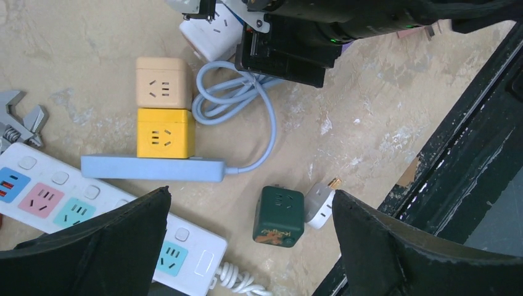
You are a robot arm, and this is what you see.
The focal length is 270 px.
Q1. Please provide the x, y, z coordinates, in centimetres, of the green cube socket in a frame centered at the closed fingertips of the gripper and aligned with the camera (x right, y down, z forward).
A1. (2.3, 7.0, 16.6)

Q2. Give the coordinates of the white plug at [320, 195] relative to where the fingertips meet when the gripper is closed, in centimetres, camera axes x right, y down, z forward.
A2. (8.0, 3.6, 20.1)

